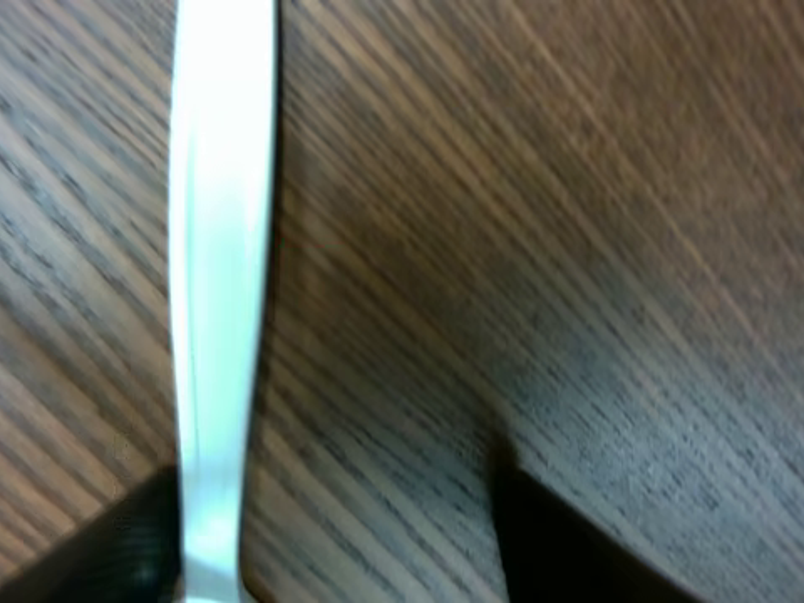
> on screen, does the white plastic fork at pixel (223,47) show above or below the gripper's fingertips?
Above
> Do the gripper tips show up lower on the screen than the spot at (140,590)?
No
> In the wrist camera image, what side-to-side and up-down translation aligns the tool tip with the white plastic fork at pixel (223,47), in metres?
0.015 m left, then 0.071 m up
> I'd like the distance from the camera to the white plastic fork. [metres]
Around 0.069 m
